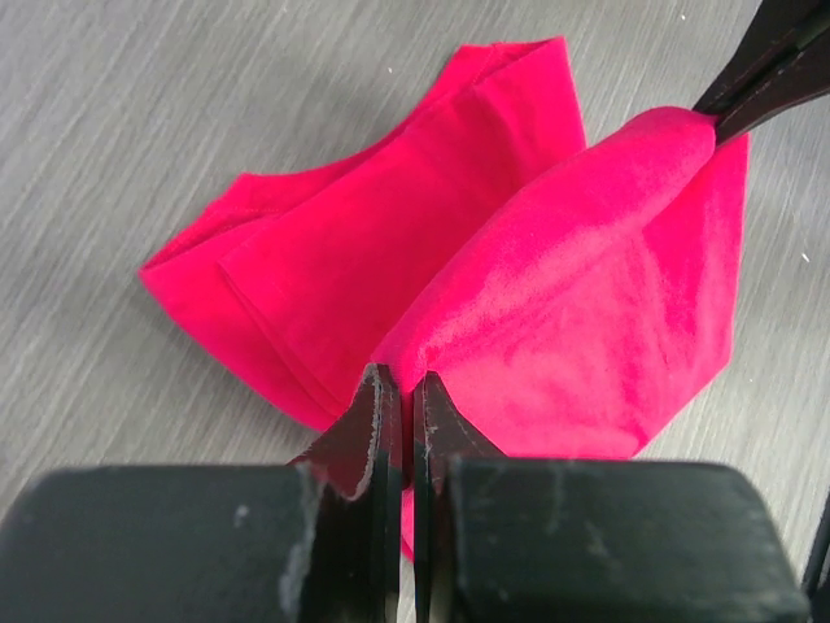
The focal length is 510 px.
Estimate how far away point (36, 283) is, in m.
0.237
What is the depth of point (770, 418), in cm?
37.4
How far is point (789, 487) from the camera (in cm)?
37.7
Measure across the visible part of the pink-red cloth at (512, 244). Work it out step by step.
Real size: about 26.5 cm
Endpoints: (202, 214), (738, 266)
Size in the image = sqrt((738 - 202)^2 + (266 - 214)^2) = 539 px
